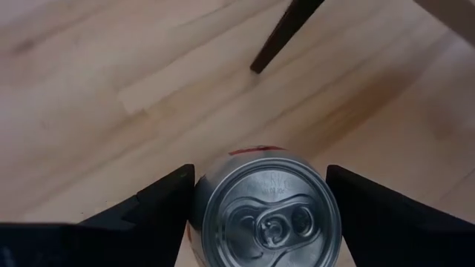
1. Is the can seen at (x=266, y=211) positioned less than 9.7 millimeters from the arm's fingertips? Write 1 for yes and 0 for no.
0
